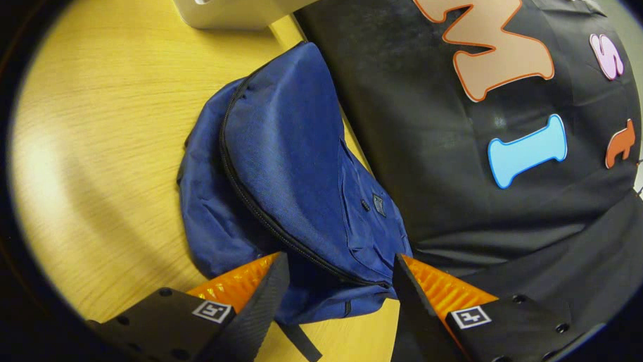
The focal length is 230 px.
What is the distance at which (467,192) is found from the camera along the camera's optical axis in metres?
0.55

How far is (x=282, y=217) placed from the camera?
0.440 ft

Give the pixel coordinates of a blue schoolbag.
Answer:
(293,178)

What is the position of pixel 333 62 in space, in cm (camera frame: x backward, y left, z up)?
(-51.5, -2.2, 35.2)

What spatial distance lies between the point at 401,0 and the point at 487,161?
0.54m

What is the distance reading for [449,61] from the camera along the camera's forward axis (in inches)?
15.47

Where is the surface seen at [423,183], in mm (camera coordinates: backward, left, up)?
(-577, -282, -11)

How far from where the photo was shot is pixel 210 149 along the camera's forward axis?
0.16m

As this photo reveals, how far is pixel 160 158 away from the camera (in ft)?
0.46

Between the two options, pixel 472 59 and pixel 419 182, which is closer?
pixel 472 59

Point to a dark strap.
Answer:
(304, 344)

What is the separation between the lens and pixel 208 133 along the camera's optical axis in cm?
16.4

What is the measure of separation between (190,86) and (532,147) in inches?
29.86

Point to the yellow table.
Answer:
[103, 115]

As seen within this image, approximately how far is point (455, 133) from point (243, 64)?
0.50 metres

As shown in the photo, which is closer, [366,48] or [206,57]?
[206,57]

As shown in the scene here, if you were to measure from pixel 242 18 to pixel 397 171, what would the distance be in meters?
0.54

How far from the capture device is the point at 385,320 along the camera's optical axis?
0.34m

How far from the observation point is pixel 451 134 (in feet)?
1.58

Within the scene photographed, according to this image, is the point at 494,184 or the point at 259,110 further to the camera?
the point at 494,184
